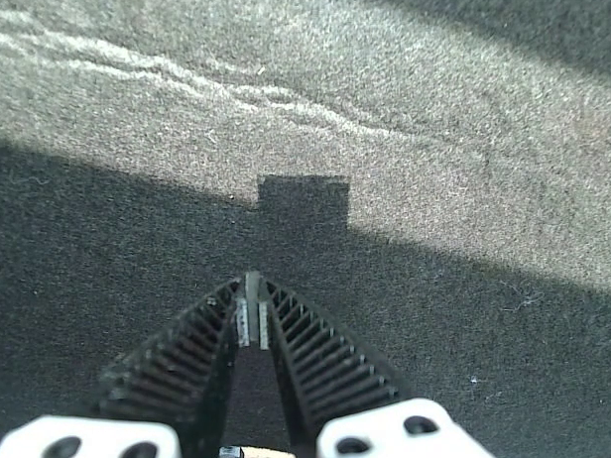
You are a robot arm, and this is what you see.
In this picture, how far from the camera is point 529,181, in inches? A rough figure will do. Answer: 7 in.
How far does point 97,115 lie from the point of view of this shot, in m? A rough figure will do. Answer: 0.16 m.
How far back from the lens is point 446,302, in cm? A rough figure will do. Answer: 21 cm.
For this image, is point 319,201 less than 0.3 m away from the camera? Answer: Yes.
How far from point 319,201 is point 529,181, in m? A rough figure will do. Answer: 0.09 m.
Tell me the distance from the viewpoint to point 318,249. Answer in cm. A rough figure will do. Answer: 19 cm.
